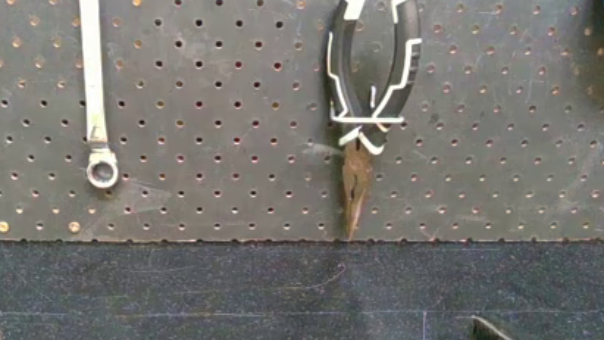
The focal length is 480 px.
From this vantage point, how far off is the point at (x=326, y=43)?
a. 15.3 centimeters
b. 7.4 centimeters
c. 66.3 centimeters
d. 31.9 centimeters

d

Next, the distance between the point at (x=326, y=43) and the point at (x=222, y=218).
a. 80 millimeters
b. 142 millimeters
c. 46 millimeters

b

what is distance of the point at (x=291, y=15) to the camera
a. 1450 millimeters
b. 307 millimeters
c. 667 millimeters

b

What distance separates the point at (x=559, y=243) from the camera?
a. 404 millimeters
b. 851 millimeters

a

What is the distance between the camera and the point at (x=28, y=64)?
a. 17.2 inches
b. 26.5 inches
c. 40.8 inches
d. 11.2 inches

d

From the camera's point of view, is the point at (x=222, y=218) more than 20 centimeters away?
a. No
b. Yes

b

